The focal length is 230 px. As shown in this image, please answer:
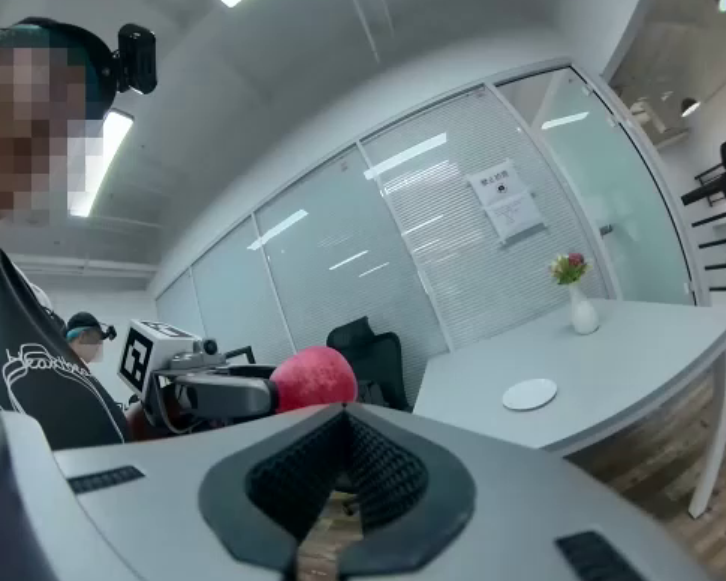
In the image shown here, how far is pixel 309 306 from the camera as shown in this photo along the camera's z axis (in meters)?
1.701

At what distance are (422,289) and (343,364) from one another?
4.346 feet

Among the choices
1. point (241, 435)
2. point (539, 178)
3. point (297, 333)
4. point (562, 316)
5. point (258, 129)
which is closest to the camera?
point (241, 435)

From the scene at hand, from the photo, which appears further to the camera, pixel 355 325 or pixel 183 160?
pixel 183 160

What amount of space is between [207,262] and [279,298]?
1.079 meters

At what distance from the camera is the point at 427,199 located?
1.436 meters

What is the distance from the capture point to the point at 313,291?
169.0 cm

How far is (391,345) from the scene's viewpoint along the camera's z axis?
1346 mm

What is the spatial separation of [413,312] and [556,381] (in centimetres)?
97.3

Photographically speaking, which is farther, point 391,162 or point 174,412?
point 391,162

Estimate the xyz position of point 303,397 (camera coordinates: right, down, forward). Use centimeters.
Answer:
(-4.5, 8.1, 15.6)

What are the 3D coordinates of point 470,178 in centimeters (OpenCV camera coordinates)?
(71.1, -73.3, 133.7)

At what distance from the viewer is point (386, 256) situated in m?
1.518

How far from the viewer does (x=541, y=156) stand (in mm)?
1185

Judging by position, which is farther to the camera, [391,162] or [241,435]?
[391,162]

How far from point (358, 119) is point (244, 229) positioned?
1.399 metres

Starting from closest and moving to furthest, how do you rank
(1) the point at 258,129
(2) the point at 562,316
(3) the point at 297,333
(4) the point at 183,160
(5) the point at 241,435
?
(5) the point at 241,435, (2) the point at 562,316, (3) the point at 297,333, (1) the point at 258,129, (4) the point at 183,160

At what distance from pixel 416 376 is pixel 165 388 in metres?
1.468

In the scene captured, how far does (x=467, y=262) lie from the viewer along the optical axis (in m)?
1.355

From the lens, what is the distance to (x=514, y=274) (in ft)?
4.140

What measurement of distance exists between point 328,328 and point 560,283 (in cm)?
141.0

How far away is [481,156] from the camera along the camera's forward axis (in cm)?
131.9

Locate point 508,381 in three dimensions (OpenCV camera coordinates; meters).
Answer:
(0.505, 0.309, 0.678)
